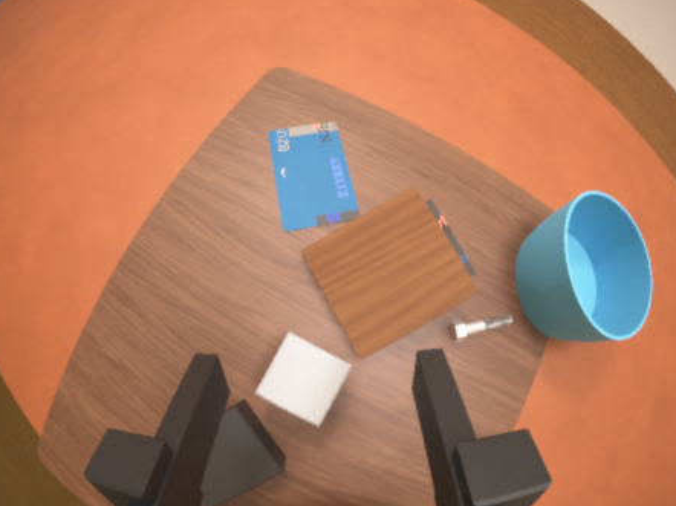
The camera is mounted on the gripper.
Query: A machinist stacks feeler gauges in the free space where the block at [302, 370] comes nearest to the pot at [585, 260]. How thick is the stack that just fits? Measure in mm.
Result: 134 millimeters
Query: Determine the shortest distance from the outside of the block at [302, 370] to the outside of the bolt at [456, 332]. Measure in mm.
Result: 73 millimeters
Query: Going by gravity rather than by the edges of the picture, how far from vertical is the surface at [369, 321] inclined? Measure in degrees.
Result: 74°
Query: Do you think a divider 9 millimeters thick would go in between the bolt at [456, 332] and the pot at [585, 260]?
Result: Yes
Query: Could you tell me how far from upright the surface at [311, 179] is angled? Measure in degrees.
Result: 90°
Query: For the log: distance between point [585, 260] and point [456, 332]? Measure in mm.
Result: 151 millimeters
